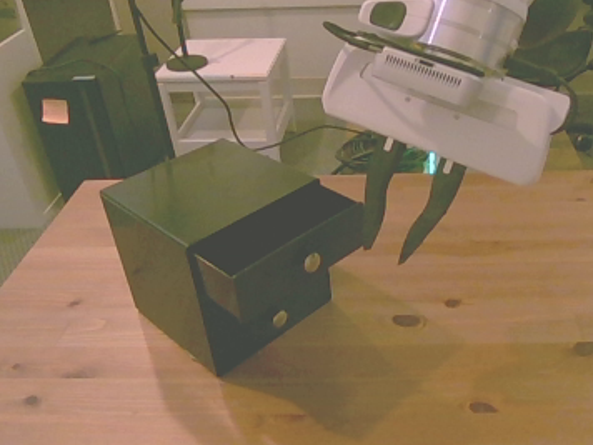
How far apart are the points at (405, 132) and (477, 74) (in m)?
0.07
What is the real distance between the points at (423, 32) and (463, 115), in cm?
7.3
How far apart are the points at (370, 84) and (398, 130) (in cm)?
4.8
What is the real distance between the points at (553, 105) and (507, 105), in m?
0.04
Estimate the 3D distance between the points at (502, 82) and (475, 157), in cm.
6.3
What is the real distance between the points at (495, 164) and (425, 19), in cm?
12.8
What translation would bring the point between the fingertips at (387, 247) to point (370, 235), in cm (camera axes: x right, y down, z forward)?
-1.5, -1.0, 0.7
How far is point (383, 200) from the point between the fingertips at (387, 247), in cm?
4.2
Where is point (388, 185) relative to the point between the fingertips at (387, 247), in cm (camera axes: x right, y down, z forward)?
0.1, -5.5, 0.0
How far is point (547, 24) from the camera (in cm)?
60.5
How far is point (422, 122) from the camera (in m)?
0.54
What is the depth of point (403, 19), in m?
0.52
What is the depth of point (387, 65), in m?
0.55
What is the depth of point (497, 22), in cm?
50.1
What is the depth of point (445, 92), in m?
0.53
